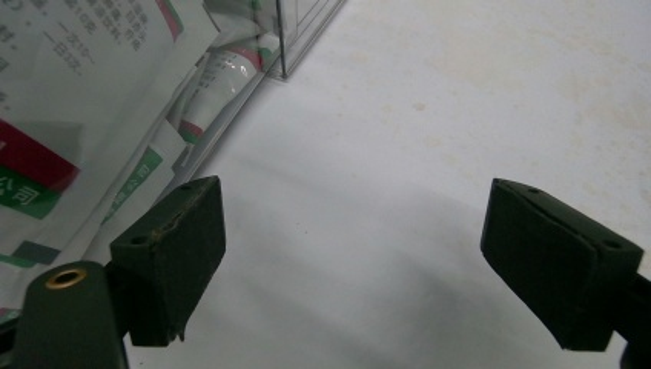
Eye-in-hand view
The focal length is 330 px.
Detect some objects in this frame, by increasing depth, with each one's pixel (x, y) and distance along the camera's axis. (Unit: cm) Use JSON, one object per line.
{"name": "white plastic packet", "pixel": [83, 83], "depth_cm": 7.1}
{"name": "white plastic packet", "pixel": [152, 171], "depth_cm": 10.4}
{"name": "white plastic packet", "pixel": [232, 26], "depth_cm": 13.6}
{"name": "white tube", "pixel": [226, 73], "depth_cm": 13.9}

